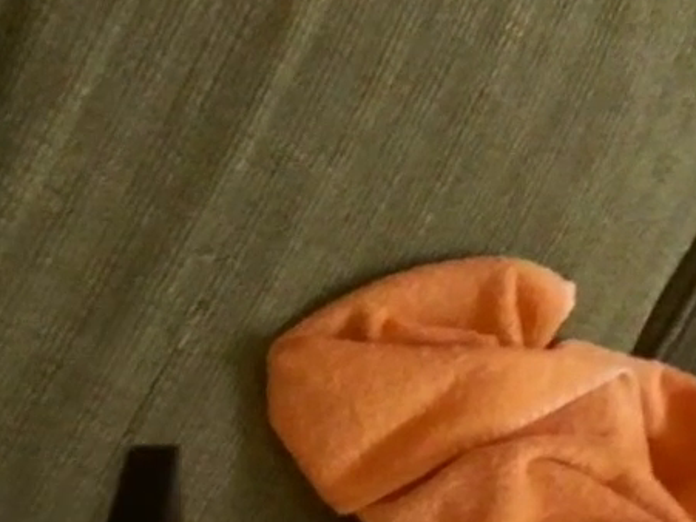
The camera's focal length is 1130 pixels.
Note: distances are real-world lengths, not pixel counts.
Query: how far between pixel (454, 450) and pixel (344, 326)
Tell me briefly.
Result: roughly 3.0 inches
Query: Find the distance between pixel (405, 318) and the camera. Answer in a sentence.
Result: It's about 20.9 inches away.
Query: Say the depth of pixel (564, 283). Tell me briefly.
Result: Somewhere near 22.0 inches.
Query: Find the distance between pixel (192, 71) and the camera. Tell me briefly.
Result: Roughly 19.5 inches from the viewpoint.
